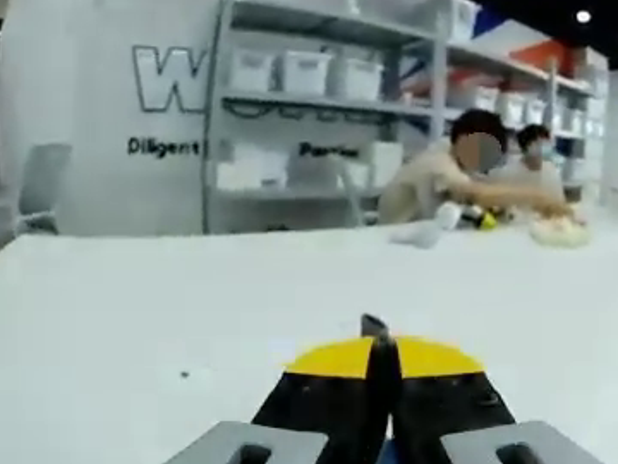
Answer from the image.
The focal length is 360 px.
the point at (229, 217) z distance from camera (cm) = 251
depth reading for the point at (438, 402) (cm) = 7
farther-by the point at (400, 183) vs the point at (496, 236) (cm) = 40
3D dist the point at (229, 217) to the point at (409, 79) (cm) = 189
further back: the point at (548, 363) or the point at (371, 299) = point at (371, 299)
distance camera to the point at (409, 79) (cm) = 286
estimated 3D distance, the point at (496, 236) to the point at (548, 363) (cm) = 69
